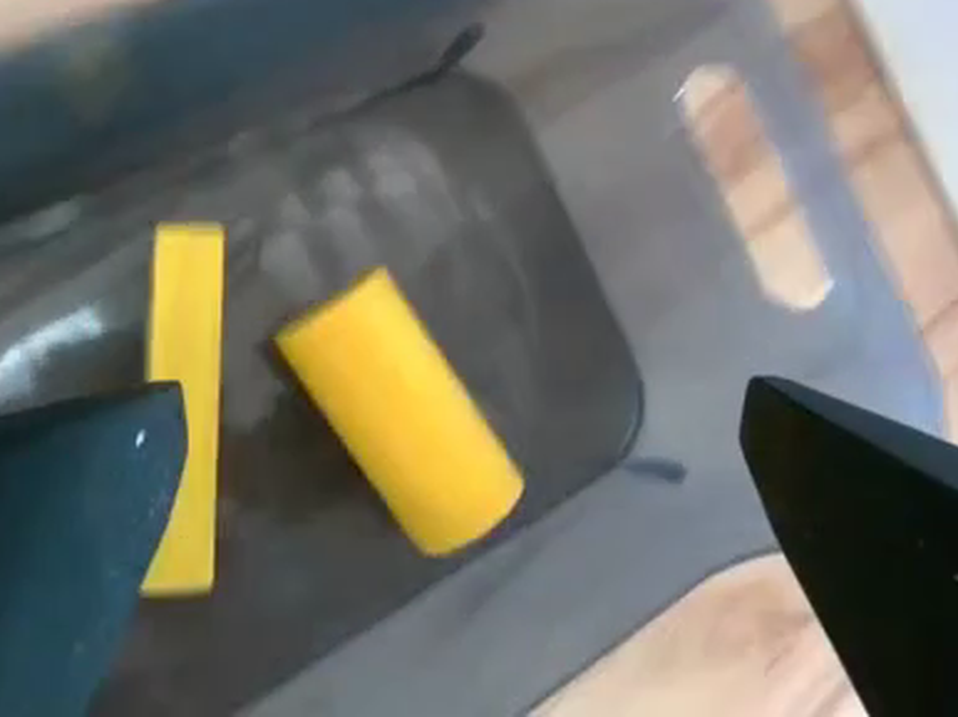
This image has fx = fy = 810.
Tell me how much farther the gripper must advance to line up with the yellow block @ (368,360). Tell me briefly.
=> Roughly 0.057 m ahead of the tips.
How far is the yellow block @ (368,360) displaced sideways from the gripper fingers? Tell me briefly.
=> Looks like 0.016 m to the left.
